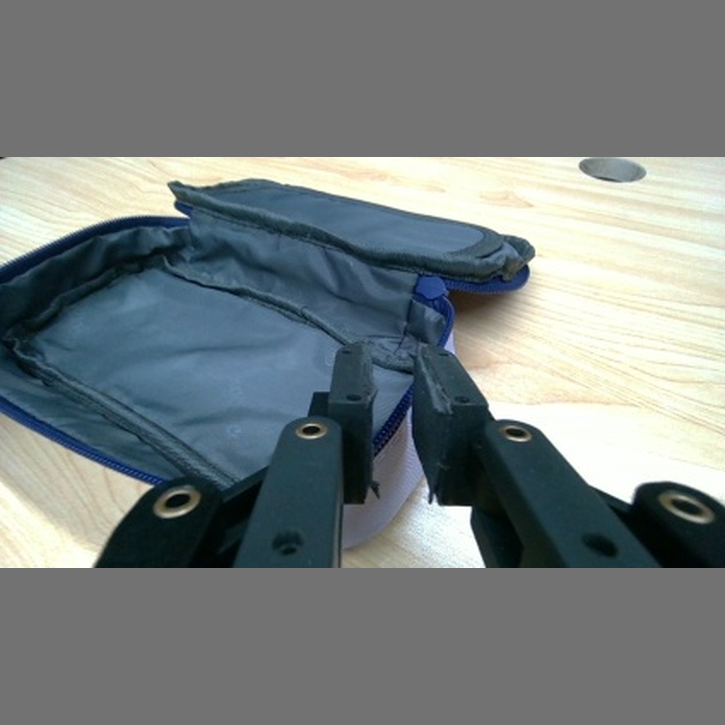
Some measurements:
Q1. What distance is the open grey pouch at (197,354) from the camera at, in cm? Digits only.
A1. 18.3

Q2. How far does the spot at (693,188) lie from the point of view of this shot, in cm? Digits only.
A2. 27.9

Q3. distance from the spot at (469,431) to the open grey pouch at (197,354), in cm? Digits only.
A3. 15.0

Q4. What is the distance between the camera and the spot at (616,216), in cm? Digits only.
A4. 26.0

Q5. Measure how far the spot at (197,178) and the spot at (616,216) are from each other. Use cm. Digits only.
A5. 34.1

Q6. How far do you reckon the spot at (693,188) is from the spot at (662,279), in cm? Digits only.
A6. 12.8

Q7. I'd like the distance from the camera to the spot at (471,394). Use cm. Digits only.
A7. 7.8

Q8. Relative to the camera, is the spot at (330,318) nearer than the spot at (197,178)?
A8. yes

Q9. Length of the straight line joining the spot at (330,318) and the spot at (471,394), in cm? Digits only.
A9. 12.1

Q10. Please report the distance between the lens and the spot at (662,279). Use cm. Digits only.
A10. 21.5

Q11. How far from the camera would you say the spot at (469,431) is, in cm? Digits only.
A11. 7.6

